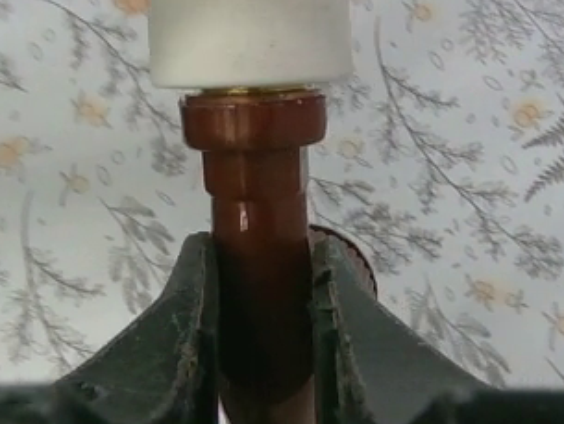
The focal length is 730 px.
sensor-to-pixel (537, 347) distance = 346 millimeters
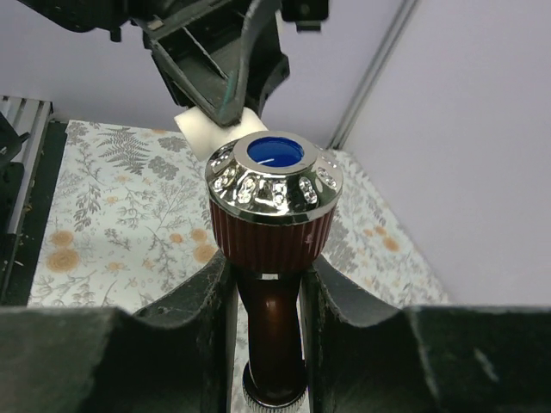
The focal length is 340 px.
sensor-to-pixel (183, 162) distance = 704 millimeters
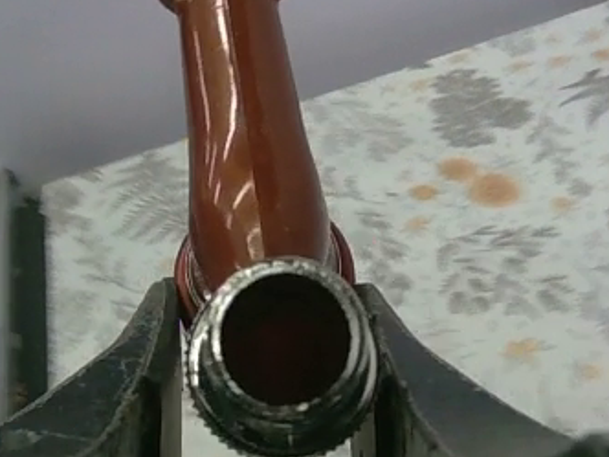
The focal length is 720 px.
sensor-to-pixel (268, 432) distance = 94 millimeters
